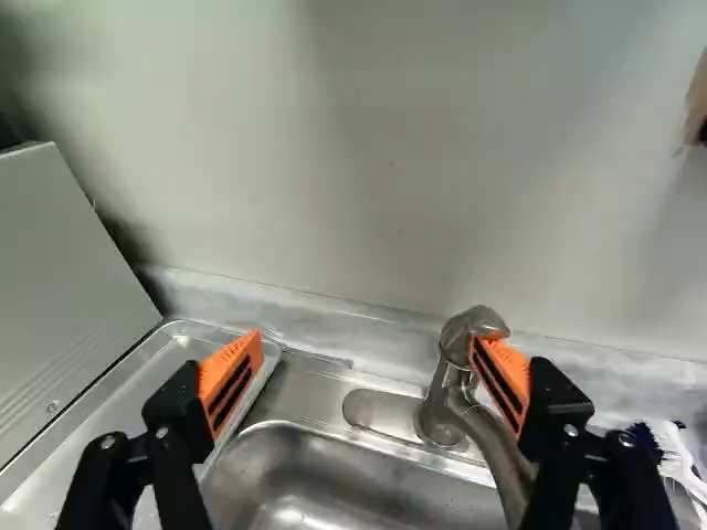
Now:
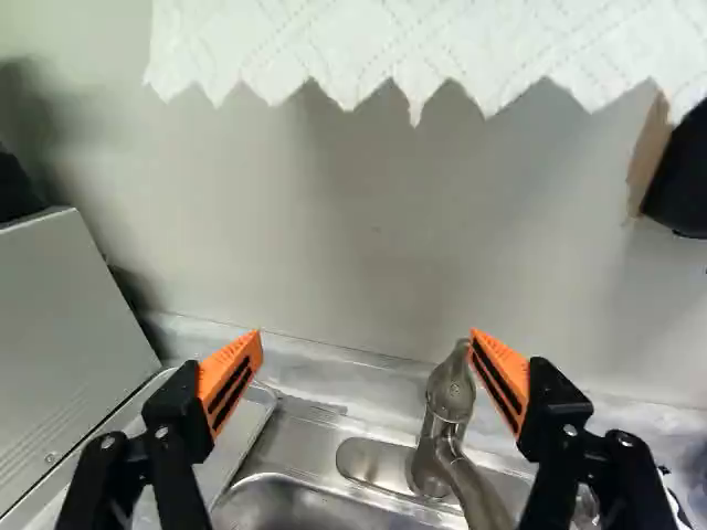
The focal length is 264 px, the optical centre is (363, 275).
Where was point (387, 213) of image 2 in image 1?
[402, 143]
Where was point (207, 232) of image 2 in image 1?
[200, 172]
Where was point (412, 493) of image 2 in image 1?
[420, 440]
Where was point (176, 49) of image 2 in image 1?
out of view
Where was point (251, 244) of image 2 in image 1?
[249, 185]
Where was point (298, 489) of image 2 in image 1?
[306, 436]
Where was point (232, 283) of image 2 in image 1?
[231, 231]
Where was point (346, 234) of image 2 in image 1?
[354, 170]
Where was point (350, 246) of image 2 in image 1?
[359, 185]
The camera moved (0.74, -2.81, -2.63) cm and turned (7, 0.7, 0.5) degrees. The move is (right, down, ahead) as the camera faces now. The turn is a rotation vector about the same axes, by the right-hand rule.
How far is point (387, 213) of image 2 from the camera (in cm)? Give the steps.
In image 1: (402, 143)
Lens distortion: small
Without the rotation = (402, 143) rotated by (-7, -0.7, -0.5) degrees = (396, 181)
Disparity in y = 181 − 213 = -32 px
Pixels from centre = 181 − 275 = -94 px
Depth = (focal length × move down − pixels from centre × move ahead) ÷ disparity = (264 × (-2.81) − (-94) × (-2.63)) ÷ (-32) = (-741.84 − 247.22) ÷ (-32) = -989.06 ÷ (-32) = 30.9 cm
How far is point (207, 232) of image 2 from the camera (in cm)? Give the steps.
In image 1: (200, 172)
Lens distortion: small
Without the rotation = (200, 172) rotated by (-7, -0.7, -0.5) degrees = (201, 208)
Disparity in y = 208 − 232 = -24 px
Pixels from centre = 208 − 275 = -67 px
Depth = (focal length × move down − pixels from centre × move ahead) ÷ disparity = (264 × (-2.81) − (-67) × (-2.63)) ÷ (-24) = (-741.84 − 176.21) ÷ (-24) = -918.05 ÷ (-24) = 38.3 cm
